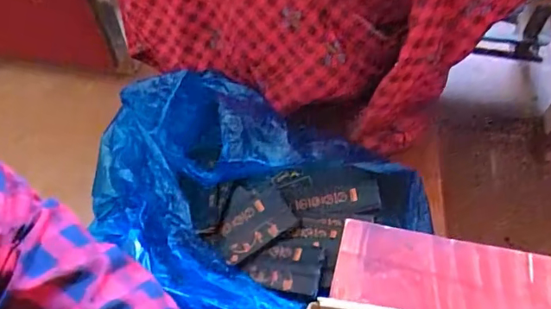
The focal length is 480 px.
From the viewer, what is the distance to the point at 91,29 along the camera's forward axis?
1.281 meters

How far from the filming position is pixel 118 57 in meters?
1.319

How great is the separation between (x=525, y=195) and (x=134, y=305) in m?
1.133

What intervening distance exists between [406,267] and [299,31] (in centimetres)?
30.7

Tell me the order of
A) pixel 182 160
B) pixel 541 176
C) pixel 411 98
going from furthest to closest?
pixel 541 176 → pixel 411 98 → pixel 182 160

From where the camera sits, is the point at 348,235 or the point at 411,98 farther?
the point at 411,98

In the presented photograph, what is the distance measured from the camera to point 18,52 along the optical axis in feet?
4.506

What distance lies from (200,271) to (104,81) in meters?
1.045

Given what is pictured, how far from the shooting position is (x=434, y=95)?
25.65 inches

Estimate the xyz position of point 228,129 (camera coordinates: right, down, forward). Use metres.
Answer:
(-0.048, -0.025, 0.491)

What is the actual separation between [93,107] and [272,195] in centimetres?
105.6

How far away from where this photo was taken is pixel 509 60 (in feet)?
4.747

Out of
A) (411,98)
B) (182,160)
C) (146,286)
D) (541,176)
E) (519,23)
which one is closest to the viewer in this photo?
(146,286)

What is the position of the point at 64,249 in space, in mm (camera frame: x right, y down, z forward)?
(-140, 63, 321)

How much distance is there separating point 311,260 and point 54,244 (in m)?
0.273

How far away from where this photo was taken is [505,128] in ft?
3.905

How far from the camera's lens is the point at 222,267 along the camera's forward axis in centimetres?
51.1

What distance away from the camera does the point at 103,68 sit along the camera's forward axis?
53.97 inches

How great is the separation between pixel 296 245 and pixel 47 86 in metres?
1.175

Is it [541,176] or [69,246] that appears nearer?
[69,246]

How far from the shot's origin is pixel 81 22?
126.4 cm

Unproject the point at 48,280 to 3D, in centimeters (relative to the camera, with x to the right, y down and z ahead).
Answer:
(-13.9, 7.8, 29.7)

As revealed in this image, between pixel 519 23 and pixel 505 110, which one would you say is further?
pixel 519 23
